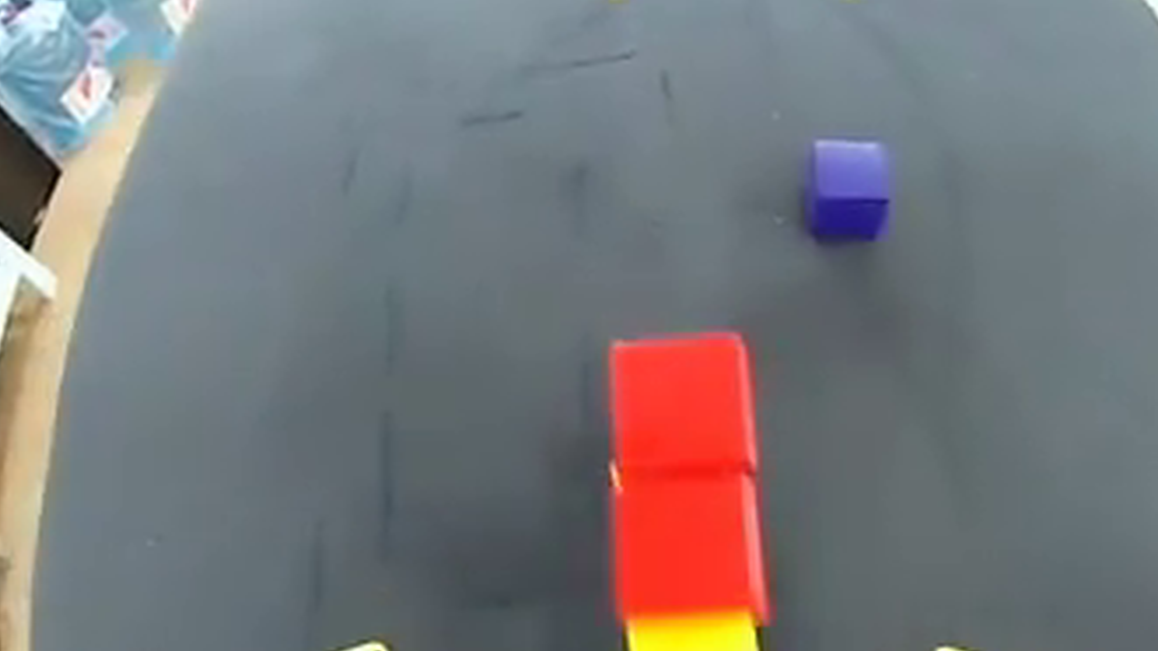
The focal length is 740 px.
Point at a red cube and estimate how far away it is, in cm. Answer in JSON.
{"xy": [680, 400], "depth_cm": 16.1}
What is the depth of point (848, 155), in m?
0.291
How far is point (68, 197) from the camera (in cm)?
142.4
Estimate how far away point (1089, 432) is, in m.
0.272
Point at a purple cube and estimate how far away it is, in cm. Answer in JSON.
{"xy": [844, 197], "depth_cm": 28.6}
